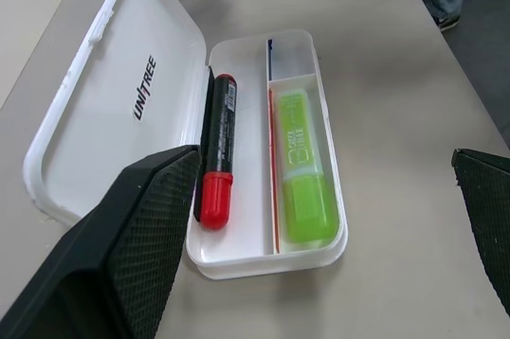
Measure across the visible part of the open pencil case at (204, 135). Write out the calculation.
True size ≈ 13.6 cm
Endpoints: (66, 76), (341, 194)
Apparent size = √((341 − 66)² + (194 − 76)²) = 299 px
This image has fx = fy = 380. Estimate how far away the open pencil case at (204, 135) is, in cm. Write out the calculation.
Depth = focal length × true size / apparent size = 380 × 13.6 / 299 = 17.3 cm
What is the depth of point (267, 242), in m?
0.196
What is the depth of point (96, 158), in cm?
15.3
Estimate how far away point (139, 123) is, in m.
0.189
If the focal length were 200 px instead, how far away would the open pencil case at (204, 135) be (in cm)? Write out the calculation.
Depth = focal length × true size / apparent size = 200 × 13.6 / 299 = 9.1 cm
